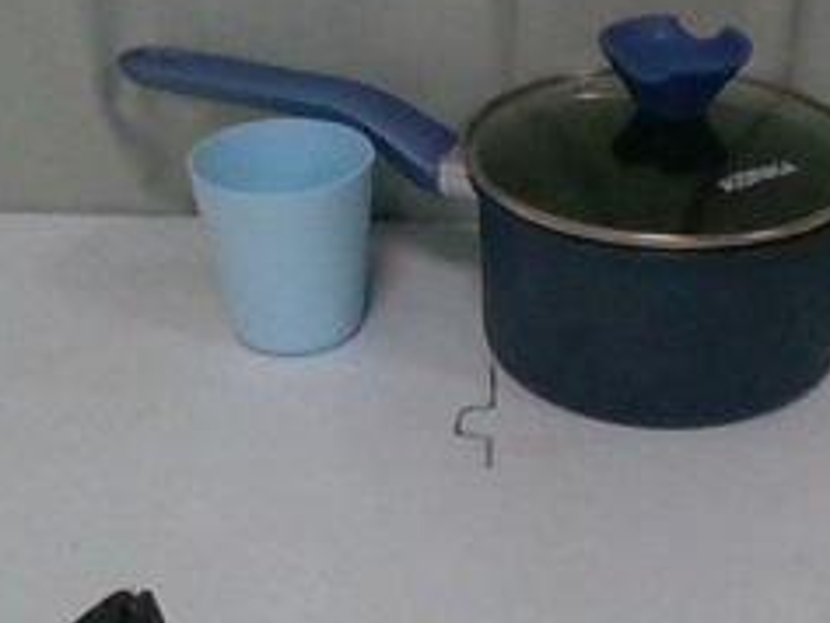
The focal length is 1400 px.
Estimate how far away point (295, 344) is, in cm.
60.2
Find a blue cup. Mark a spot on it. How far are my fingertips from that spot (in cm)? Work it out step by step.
Where the fingertips would meet: at (706, 605), depth ~ 10.2 cm
Blue cup: at (285, 187), depth ~ 60.9 cm
Forward = object depth - fingertip depth = 60.9 - 10.2 = 50.7 cm
Right of the fingertips ~ -13.9 cm
Down from the fingertips ~ -7.5 cm
Distance = sqrt(forward**2 + right**2 + down**2) = sqrt(50.7**2 + (-13.9)**2 + (-7.5)**2) = 53.1 cm
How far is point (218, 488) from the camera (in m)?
0.530
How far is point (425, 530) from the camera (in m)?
0.508
